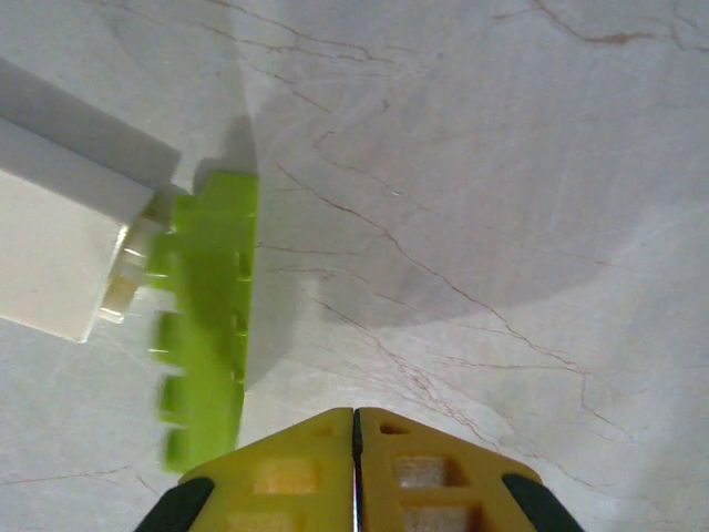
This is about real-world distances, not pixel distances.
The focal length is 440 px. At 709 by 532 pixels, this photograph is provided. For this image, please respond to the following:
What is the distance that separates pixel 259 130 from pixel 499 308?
72 millimetres

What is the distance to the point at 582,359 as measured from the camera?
4.87 inches

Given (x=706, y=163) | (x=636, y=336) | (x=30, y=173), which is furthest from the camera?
(x=636, y=336)

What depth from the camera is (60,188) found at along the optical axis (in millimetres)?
73

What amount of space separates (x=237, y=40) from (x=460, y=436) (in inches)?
4.89

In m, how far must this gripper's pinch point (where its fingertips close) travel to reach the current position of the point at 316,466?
0.024

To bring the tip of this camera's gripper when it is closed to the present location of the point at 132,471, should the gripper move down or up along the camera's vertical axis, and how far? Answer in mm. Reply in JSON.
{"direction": "down", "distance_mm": 28}

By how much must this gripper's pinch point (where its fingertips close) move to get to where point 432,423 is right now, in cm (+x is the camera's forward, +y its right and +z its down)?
(4.1, 2.4, 1.3)

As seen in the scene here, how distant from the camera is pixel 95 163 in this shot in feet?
0.275

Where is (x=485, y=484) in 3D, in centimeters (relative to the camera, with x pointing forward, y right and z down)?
(6.0, 1.9, 3.0)

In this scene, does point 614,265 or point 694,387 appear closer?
point 614,265

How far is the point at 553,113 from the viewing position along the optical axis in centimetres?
8.6

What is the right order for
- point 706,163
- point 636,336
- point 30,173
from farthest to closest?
point 636,336 → point 706,163 → point 30,173

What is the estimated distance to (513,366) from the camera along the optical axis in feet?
0.403

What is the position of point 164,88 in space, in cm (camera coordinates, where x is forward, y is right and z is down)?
(7.8, -3.3, -3.2)

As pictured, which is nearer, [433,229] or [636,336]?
[433,229]

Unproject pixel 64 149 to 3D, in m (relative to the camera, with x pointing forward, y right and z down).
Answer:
(0.082, -0.054, -0.023)

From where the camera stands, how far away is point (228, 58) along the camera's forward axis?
0.251 feet

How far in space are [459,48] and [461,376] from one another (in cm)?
8.4

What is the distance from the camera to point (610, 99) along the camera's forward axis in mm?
86

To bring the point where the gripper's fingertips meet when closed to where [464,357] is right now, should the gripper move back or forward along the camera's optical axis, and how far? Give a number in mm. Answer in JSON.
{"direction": "forward", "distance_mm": 27}

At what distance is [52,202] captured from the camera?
7.2 cm

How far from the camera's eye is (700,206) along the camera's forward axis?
0.100m

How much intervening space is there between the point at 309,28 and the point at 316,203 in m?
0.033

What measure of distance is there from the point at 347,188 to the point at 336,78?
0.071 feet

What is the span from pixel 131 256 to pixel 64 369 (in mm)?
49
